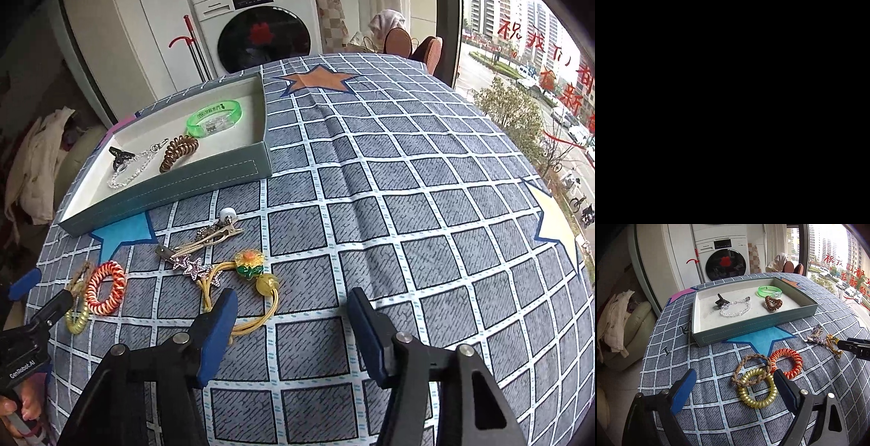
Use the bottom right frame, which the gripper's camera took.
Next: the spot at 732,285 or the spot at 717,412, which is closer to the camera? spot at 717,412
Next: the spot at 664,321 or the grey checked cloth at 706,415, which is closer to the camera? grey checked cloth at 706,415
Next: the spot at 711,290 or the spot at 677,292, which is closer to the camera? spot at 711,290
